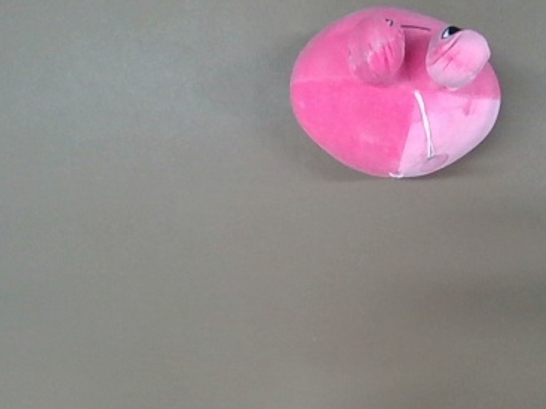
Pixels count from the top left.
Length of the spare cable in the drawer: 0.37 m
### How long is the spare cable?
0.37 m

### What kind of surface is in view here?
Plain, smooth grey surface

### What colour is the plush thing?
It's two shades of pink, one bright and one pale.

### What's the spatial distance between the pink toy seen at x=394, y=92 and the spot at pixel x=332, y=142?
The distance is about 8 cm.

### Are the camera and the spot at pixel x=525, y=82 more than 30 cm apart?
Yep.

### Less than 110 cm between the lens and the spot at pixel x=332, y=142?
Yep.

### What depth does the camera see the pink toy seen at x=394, y=92 at?
I'd estimate 47 cm.

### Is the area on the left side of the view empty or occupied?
The left side is empty.

